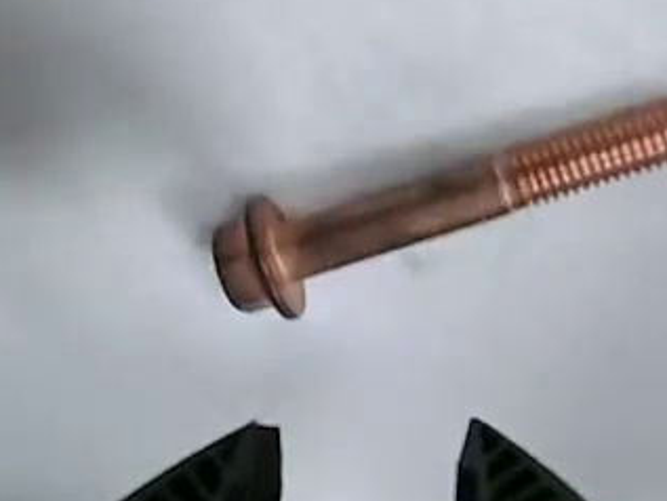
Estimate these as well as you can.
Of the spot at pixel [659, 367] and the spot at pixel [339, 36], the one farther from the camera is the spot at pixel [659, 367].
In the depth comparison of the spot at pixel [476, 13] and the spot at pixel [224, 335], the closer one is the spot at pixel [476, 13].
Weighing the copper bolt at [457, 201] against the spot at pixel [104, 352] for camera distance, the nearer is the copper bolt at [457, 201].
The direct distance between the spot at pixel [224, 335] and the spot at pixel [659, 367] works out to eighty-seven millimetres.
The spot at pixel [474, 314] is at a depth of one hundred eighty-two millimetres.
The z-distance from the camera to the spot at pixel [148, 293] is one hundred eighty-one millimetres.
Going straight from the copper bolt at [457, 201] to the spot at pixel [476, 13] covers thirty-one millimetres.
